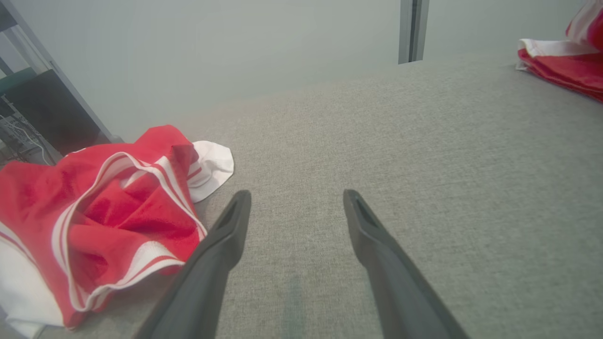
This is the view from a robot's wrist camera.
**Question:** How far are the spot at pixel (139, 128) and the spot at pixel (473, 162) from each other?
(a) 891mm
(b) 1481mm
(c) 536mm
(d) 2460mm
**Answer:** (a) 891mm

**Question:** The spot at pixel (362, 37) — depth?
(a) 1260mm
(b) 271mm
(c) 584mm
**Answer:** (c) 584mm

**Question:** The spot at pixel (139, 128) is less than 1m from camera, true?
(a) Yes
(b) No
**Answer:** (a) Yes

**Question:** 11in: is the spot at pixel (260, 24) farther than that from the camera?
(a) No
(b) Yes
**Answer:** (b) Yes

